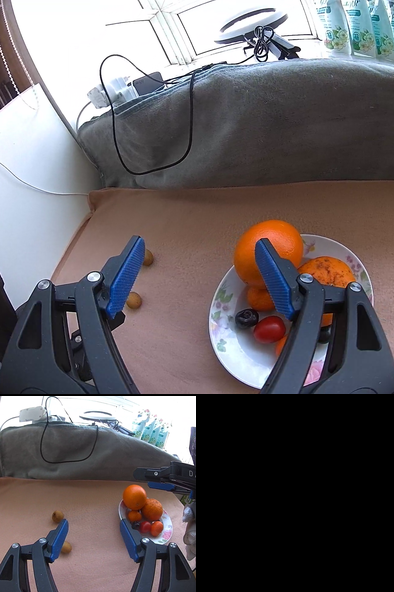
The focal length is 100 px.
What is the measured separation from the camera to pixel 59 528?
9.1 cm

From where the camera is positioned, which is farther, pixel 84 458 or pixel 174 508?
pixel 174 508

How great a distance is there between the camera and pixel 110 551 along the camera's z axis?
0.601 ft

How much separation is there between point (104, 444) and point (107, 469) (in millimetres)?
82

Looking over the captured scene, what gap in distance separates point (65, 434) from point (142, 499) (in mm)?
260

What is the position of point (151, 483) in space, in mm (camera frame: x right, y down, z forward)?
(114, -22, 191)

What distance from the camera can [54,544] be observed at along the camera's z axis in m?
0.068

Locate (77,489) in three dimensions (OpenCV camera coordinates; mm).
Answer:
(-64, -14, 315)

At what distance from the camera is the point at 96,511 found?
0.264 metres

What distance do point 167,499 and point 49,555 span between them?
0.499 meters

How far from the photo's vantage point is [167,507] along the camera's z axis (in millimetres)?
344

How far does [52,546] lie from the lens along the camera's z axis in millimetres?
66

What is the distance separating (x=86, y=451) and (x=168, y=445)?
4.877 feet

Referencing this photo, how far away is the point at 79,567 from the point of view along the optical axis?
14.5 cm

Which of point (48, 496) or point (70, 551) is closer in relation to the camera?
point (70, 551)

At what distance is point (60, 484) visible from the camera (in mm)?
314

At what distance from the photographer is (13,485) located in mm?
249

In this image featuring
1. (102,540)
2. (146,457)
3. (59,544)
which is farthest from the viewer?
(146,457)

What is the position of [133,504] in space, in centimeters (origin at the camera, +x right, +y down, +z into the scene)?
(8.3, 2.5, 22.7)

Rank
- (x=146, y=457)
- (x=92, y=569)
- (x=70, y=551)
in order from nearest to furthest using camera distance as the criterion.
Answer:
(x=92, y=569), (x=70, y=551), (x=146, y=457)

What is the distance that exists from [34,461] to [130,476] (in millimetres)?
353

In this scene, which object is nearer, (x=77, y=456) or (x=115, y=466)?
(x=77, y=456)

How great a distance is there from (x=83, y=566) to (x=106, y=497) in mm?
215
